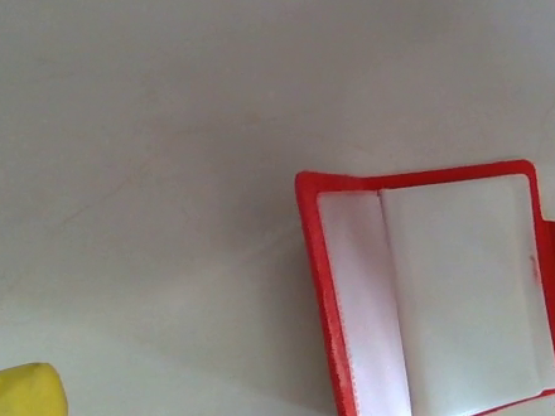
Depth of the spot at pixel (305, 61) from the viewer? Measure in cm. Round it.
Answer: Around 20 centimetres
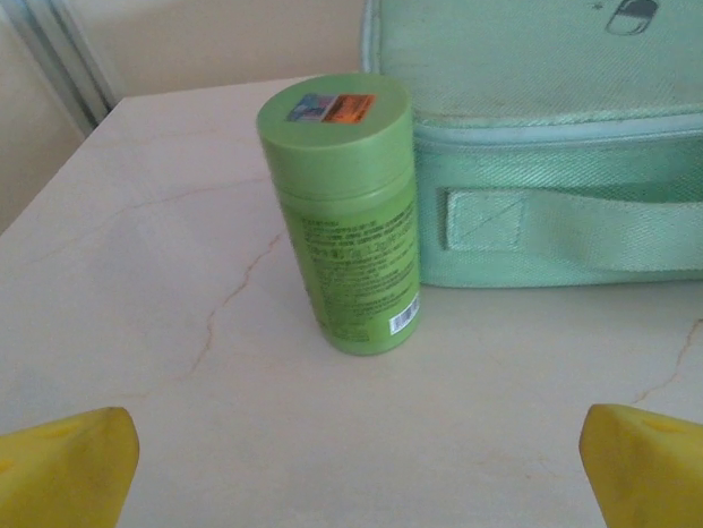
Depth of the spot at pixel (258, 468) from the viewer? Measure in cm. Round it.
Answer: Around 17 centimetres
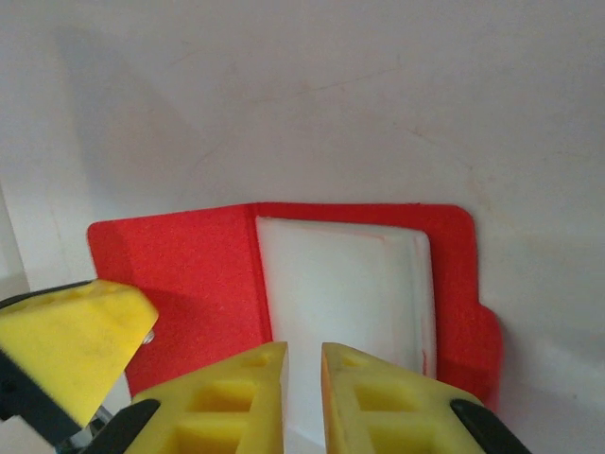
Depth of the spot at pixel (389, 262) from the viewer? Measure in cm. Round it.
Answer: Around 12 centimetres
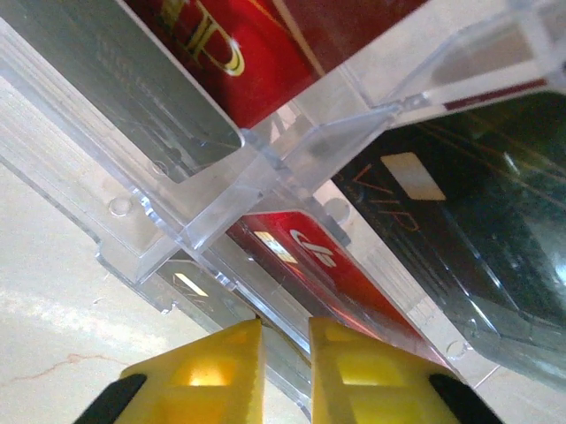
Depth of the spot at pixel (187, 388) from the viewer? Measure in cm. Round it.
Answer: Around 6 centimetres
